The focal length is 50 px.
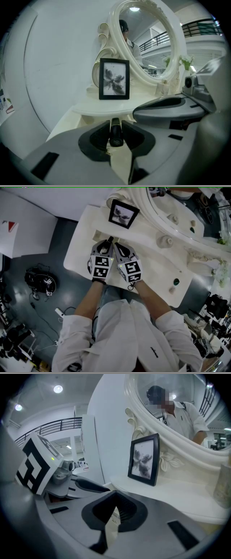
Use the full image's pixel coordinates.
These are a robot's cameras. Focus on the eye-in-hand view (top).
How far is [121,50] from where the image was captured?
190 mm

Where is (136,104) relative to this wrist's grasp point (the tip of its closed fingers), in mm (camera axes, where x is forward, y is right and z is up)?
(74, 69, 14)

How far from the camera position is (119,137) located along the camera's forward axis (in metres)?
0.08

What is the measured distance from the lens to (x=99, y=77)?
0.19 metres

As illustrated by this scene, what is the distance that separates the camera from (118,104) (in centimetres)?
17.8

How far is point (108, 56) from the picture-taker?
0.20 metres

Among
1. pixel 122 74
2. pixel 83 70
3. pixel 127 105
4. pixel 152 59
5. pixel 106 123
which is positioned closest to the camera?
pixel 106 123

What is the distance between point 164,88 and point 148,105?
217 mm

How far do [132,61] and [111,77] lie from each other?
0.12 m

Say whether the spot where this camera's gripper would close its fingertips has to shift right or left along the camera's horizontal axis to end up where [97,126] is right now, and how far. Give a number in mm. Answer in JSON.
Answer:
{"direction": "left", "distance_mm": 35}

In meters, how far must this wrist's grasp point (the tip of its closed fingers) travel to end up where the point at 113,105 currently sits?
0.07

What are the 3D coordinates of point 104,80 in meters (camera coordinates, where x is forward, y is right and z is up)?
(0.193, -0.038, 0.046)

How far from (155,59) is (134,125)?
494.7 cm

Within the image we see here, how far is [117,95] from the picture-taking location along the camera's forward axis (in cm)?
20.1

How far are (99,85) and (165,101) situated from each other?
193mm

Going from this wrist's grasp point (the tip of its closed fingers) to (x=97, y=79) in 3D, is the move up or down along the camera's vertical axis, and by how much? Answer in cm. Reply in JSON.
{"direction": "up", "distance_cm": 11.2}

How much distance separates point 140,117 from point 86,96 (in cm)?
21.6

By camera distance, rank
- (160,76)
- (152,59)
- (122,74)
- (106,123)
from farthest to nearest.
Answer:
1. (152,59)
2. (160,76)
3. (122,74)
4. (106,123)

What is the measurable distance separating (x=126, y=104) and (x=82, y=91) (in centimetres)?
23.6

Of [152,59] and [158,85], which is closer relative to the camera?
[158,85]

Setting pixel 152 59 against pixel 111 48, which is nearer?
pixel 111 48

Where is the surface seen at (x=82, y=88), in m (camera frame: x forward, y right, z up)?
(0.265, -0.172, 0.028)

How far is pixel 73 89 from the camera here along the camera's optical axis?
26.5cm

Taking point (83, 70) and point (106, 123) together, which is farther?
point (83, 70)

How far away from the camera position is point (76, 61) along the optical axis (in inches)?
8.45

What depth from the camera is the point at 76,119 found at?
0.13 meters

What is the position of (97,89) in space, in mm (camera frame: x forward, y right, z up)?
(240, -81, 16)
